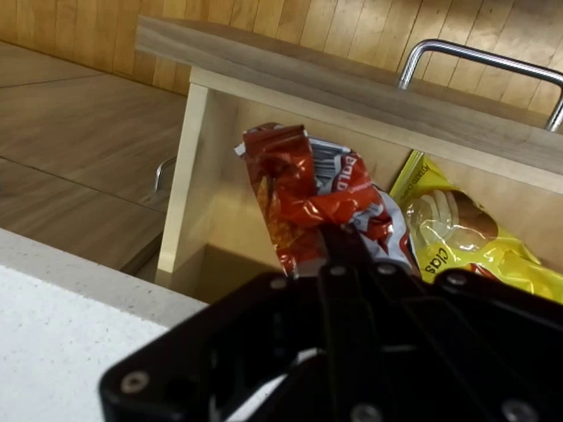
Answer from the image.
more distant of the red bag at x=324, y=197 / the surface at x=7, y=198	the surface at x=7, y=198
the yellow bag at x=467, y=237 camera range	0.333 m
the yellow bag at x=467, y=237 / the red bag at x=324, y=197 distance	0.206 m
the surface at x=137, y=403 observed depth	0.080 m
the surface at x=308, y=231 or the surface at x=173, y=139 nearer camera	the surface at x=308, y=231
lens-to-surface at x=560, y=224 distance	0.365 m
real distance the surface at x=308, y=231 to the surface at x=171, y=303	0.155 m
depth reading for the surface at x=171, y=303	0.284 m
